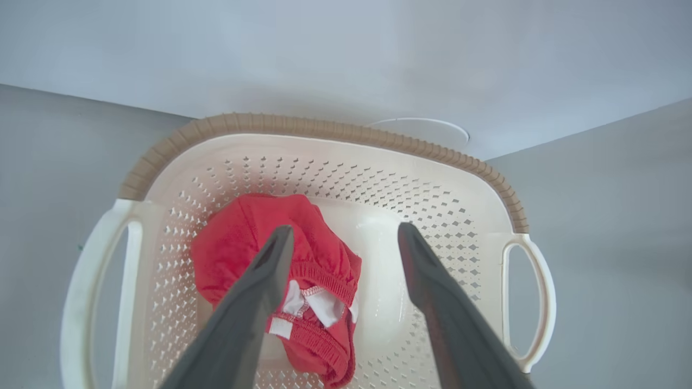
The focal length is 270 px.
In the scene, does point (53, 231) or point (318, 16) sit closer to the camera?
point (318, 16)

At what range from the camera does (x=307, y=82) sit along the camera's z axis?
0.198 meters

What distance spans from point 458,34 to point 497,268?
0.165 meters

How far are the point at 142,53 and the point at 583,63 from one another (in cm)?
27.8

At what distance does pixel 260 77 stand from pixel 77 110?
0.198 m

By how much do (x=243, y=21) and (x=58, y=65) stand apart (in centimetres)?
16.9

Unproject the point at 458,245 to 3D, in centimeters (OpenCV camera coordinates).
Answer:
(10.0, 4.6, 23.0)

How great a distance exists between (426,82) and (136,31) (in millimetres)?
185

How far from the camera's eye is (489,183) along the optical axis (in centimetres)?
19.5

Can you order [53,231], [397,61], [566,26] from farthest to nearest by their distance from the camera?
[53,231] > [397,61] > [566,26]

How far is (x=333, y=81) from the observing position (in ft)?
0.643

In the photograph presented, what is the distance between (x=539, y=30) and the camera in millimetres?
134

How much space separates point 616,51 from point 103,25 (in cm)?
29.3

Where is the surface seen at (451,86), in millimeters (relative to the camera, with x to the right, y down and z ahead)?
(76, -77, 192)

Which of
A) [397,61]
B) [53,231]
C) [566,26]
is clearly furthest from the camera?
[53,231]

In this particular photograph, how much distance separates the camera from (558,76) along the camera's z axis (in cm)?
16.8

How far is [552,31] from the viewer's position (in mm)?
134

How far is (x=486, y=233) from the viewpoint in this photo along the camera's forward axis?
20.8 centimetres

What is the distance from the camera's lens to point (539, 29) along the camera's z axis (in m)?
0.134

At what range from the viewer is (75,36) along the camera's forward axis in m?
0.159

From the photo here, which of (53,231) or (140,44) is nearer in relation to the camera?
(140,44)

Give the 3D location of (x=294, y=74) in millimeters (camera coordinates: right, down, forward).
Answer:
(-37, -85, 190)

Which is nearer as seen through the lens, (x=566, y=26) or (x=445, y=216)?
(x=566, y=26)
